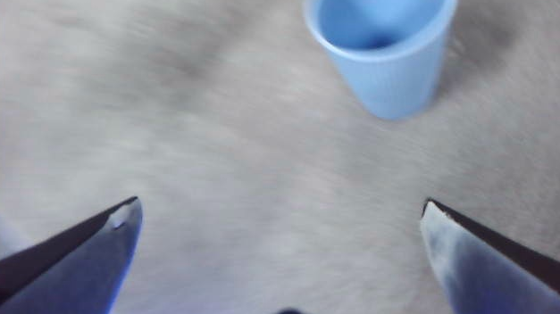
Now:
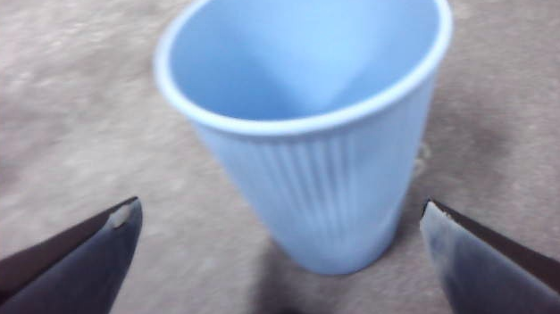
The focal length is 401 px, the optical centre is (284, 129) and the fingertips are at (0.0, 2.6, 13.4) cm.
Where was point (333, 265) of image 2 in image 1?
[390, 115]
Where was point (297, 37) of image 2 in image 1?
out of view
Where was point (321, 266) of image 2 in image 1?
[384, 115]
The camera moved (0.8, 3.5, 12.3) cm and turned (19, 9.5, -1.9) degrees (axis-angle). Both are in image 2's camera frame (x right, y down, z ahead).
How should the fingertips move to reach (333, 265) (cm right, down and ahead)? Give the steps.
In image 1: (390, 115)
Lens distortion: small, but the point shifts too little to triangulate reliably
Estimated depth: about 15.8 cm
Right of the camera = (x - centre x) * depth / focal length = (333 - 284) * 15.8 / 401 = 1.9 cm
Down from the camera = (y - centre y) * depth / focal length = (265 - 129) * 15.8 / 401 = 5.4 cm
From the fingertips = (right, down, depth) - fingertips = (1.9, 5.4, 15.8) - (0.0, 2.6, 13.4) = (1.9, 2.8, 2.4) cm
Between the fingers? no
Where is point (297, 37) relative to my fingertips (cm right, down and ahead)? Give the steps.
In image 1: out of view, so can't triangulate
Estimated depth: about 14.2 cm
Right of the camera = (x - centre x) * depth / focal length = (297 - 284) * 14.2 / 401 = 0.5 cm
Down from the camera = (y - centre y) * depth / focal length = (37 - 129) * 14.2 / 401 = -3.3 cm
From the fingertips = (right, down, depth) - fingertips = (0.5, -3.3, 14.2) - (0.0, 2.6, 13.4) = (0.5, -5.9, 0.8) cm
Between the fingers? no
